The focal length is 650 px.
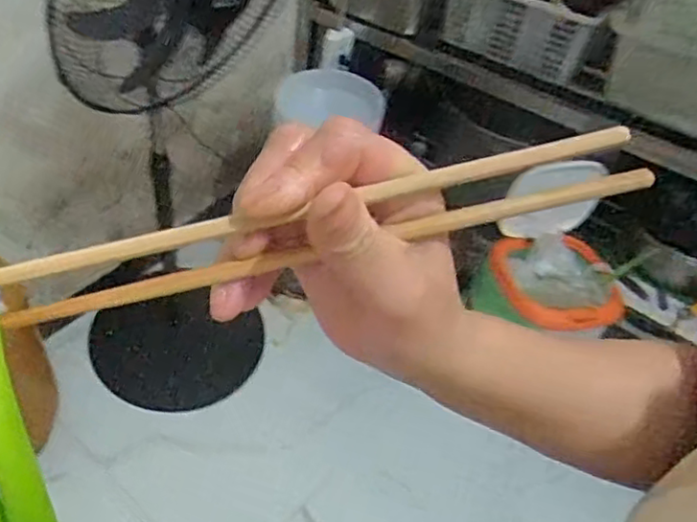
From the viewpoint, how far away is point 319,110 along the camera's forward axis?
1.63m

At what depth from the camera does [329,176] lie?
0.22 meters

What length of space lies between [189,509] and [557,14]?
54.65 inches

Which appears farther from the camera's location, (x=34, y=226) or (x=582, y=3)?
(x=582, y=3)

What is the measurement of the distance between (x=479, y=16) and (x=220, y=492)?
130.1 cm

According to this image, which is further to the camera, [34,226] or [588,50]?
[588,50]

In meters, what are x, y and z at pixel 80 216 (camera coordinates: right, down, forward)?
(-0.656, -0.108, 1.486)

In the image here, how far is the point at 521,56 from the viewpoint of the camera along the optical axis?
1.79m

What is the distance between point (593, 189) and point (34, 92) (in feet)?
4.38

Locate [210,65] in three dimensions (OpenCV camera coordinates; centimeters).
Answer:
(-27.1, -37.2, 122.2)

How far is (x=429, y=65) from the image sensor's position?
70.43 inches

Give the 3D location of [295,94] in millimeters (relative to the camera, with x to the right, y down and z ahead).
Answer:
(-143, -403, 1597)

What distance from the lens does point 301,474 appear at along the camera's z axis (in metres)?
1.48

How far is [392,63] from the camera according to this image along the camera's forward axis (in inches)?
73.53

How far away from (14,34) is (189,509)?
108.8 cm

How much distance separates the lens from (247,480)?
4.792 ft

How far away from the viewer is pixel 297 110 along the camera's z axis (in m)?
1.62

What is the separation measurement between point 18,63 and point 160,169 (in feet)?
1.23

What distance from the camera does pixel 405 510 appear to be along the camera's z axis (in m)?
1.51

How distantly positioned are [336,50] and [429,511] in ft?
3.85
